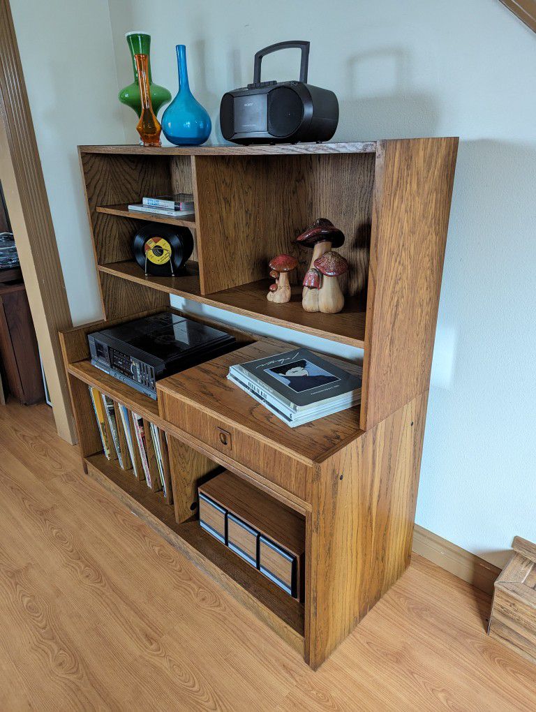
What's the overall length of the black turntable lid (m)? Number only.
0.41
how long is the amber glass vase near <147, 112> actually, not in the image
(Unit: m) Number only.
0.25
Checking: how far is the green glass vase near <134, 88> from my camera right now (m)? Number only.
1.90
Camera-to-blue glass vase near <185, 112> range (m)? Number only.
1.76
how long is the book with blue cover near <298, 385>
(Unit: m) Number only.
0.32
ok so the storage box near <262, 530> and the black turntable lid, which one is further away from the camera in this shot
black turntable lid
